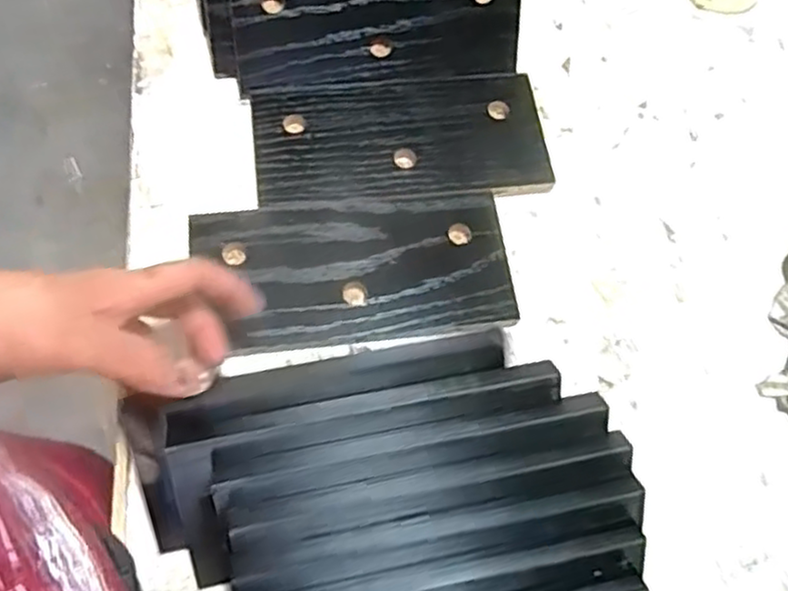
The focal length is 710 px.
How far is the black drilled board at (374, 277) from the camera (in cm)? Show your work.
Opposite edges: (190, 254), (499, 220)
True size ≈ 19.9 cm
Apparent size = sqrt((499 - 190)^2 + (254 - 220)^2) = 311 px
Distance = focal length * true size / apparent size = 710 * 19.9 / 311 = 45.4 cm
